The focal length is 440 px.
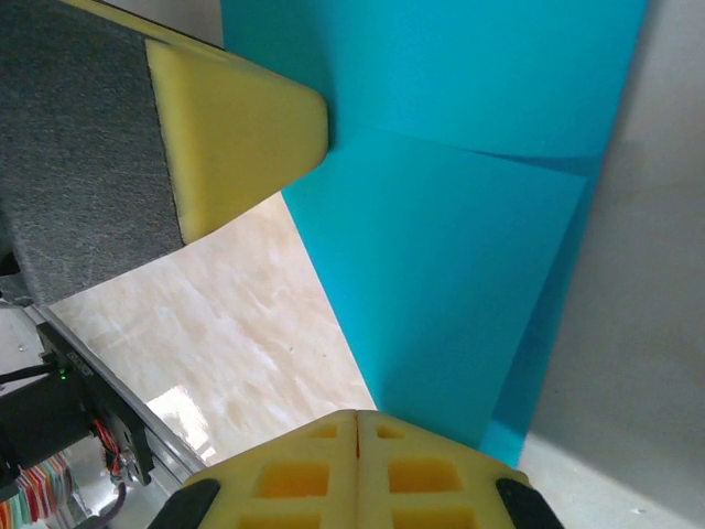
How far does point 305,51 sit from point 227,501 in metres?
0.091

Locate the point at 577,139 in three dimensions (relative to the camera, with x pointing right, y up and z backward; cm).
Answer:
(3.6, 2.1, -6.8)

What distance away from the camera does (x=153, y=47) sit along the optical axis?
0.067 metres

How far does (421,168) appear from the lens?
89 millimetres

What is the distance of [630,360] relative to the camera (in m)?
0.075

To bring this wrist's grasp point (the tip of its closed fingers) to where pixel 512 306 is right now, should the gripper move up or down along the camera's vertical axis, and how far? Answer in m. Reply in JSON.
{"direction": "up", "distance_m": 0.028}

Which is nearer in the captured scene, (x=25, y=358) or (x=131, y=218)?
(x=131, y=218)

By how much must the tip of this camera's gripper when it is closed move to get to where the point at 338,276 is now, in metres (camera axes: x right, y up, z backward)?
(-0.004, 0.034, -0.021)

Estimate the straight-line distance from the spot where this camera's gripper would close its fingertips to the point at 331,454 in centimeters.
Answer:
2.3

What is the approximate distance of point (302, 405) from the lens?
153 millimetres

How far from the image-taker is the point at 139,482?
0.379 metres

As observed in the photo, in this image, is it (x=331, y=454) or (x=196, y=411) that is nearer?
(x=331, y=454)

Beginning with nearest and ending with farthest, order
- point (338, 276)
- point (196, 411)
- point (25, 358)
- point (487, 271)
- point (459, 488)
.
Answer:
point (459, 488) → point (487, 271) → point (338, 276) → point (196, 411) → point (25, 358)

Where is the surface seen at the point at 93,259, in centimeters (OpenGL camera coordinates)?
(-4.9, 0.2, -8.0)

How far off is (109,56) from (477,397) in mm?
94

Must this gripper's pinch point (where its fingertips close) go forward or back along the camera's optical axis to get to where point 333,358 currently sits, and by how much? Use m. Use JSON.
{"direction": "forward", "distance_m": 0.039}

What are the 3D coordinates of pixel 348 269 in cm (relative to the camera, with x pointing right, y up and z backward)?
(-0.1, 0.0, -11.1)

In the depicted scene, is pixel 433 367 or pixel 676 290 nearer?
pixel 676 290

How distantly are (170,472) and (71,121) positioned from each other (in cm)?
30.3

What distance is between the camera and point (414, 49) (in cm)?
8.1

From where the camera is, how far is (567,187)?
0.071 meters

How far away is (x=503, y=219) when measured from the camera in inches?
3.17

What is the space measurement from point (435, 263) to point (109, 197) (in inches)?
2.52

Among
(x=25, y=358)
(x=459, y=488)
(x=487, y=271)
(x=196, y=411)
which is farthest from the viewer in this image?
(x=25, y=358)

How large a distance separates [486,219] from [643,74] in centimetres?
3.3

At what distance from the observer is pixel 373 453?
71 millimetres

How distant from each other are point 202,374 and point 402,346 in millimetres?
132
